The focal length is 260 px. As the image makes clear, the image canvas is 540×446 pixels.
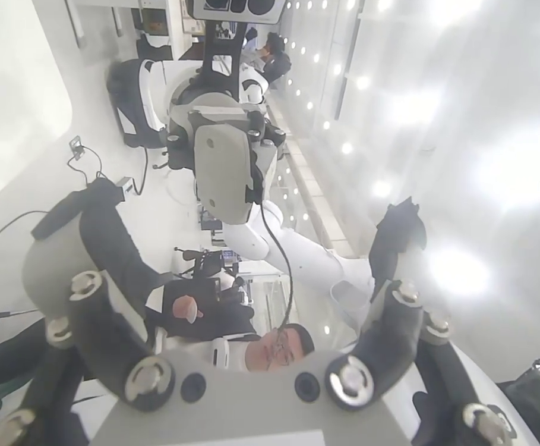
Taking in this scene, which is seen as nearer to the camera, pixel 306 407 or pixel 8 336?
pixel 306 407

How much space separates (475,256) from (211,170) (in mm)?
4971

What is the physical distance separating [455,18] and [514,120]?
1707 mm

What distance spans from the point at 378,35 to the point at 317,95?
188.2 cm

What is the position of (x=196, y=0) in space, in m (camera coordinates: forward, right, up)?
(0.148, -0.046, 0.137)

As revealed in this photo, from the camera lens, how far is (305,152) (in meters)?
6.82

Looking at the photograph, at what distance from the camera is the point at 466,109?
3.79 m

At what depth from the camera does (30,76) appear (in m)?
0.35

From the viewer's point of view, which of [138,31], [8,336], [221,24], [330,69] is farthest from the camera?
[330,69]

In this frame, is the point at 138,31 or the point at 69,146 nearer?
the point at 69,146

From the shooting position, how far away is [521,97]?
3.26 meters

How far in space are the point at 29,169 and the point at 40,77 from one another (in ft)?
3.76

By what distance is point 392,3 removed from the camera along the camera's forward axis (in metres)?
4.32

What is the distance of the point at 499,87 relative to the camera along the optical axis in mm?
3418

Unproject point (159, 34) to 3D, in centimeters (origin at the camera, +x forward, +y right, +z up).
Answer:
(241.5, -110.9, 189.4)

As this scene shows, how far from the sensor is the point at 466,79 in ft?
12.18

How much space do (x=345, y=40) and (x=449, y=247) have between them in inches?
175.80

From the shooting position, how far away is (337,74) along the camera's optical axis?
565.3 centimetres

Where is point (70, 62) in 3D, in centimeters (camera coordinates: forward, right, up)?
(141.9, -118.3, 95.5)

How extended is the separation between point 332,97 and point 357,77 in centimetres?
73.0

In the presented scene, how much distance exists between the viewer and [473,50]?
3.57m

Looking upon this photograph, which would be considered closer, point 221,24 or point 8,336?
point 221,24

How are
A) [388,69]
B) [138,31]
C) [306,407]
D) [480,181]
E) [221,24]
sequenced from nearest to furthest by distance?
1. [306,407]
2. [221,24]
3. [138,31]
4. [480,181]
5. [388,69]
